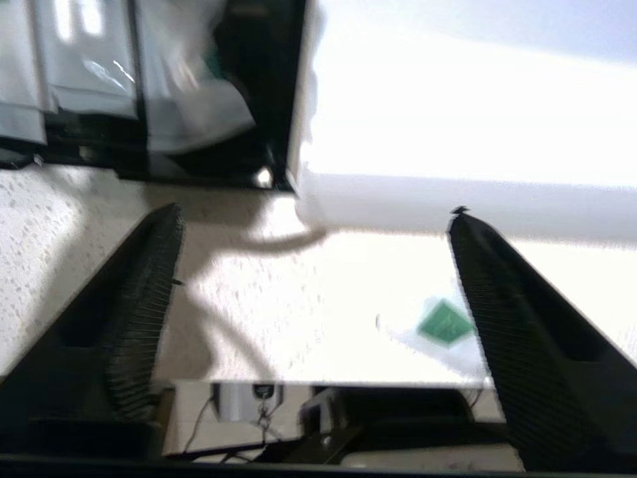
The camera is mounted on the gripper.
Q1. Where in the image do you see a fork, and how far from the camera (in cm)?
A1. I don't see any fork in this image.

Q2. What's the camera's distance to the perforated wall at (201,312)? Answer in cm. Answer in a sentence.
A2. I can't spot any perforated wall.

Q3. Where in the image do you see any packets, and how far from the camera (in cm)?
A3. (83,60), 19.9 cm

Q4. I want the one farther from the camera, point (96,198) or point (336,256). Answer in a sentence.
A4. Measured from the camera, the farther of point (96,198) and point (336,256) is point (336,256).

Q5. the depth at point (204,251)? Answer in cm. Answer in a sentence.
A5. Along the camera's viewing axis, point (204,251) is 27.8 cm out.

